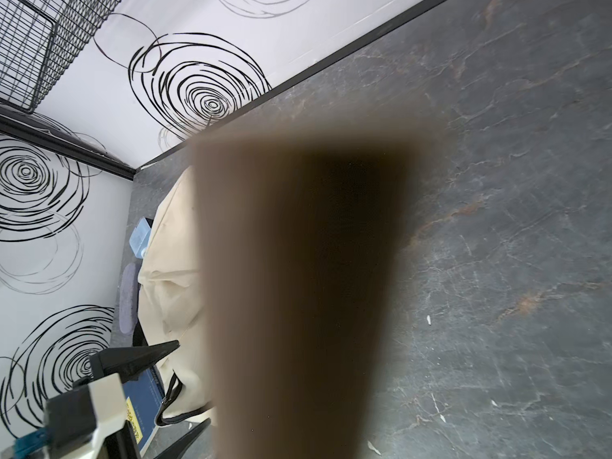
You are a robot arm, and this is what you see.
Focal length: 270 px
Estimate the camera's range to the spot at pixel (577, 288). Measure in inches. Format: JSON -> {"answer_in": 10.9}
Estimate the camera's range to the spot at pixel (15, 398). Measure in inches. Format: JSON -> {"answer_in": 21.1}
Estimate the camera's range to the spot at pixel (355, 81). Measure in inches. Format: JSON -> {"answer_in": 17.3}
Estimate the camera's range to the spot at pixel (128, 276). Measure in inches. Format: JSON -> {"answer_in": 24.4}
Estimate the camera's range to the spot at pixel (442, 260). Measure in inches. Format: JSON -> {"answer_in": 13.0}
